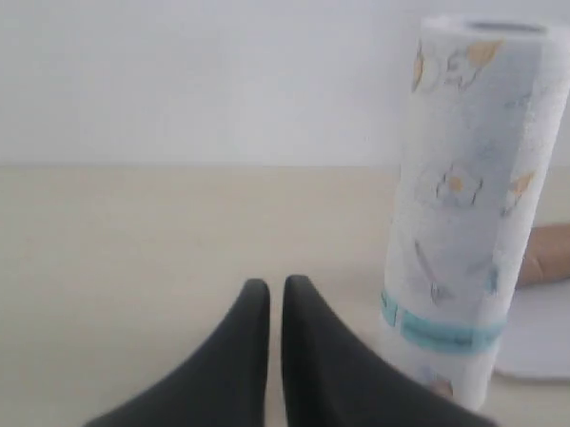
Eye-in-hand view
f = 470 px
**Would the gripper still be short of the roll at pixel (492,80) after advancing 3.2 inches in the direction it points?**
Yes

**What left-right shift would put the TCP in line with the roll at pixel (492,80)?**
Looks like 4.0 inches to the right.

